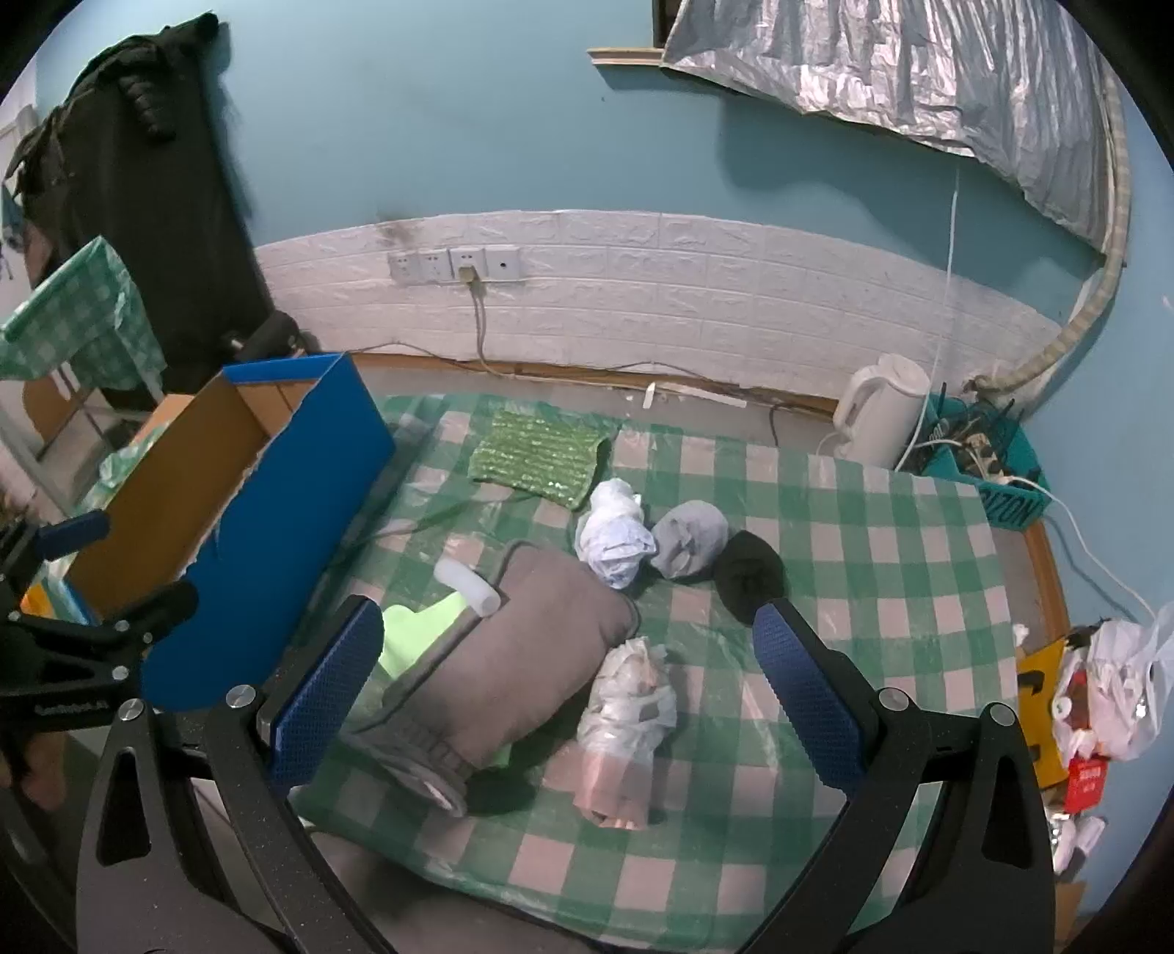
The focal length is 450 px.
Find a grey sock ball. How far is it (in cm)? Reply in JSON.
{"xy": [690, 540], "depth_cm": 29.6}
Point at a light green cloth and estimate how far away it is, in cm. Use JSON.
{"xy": [417, 632], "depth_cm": 30.1}
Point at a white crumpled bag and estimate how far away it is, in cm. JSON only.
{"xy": [613, 533], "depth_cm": 30.5}
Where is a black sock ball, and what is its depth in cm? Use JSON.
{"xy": [748, 567], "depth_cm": 28.9}
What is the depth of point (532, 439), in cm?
40.3
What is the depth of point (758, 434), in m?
0.92
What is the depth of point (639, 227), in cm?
75.8
